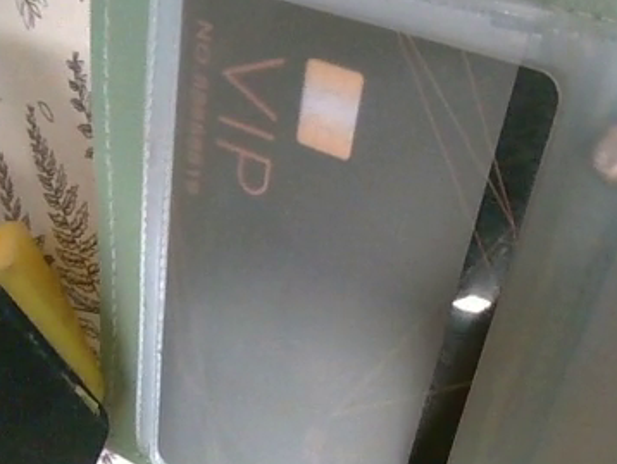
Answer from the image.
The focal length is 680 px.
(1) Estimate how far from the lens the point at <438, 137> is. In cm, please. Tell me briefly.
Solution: Its depth is about 7.7 cm.
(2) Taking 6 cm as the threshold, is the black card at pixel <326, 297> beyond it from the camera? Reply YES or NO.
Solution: YES
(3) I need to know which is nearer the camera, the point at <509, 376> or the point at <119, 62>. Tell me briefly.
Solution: That would be the point at <509, 376>.
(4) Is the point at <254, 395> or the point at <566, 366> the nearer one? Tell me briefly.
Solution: The point at <566, 366> is closer.
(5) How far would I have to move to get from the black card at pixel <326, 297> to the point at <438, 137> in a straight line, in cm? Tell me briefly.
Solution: About 2.8 cm apart.
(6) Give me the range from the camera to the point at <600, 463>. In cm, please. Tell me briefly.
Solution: Close to 7.7 cm.
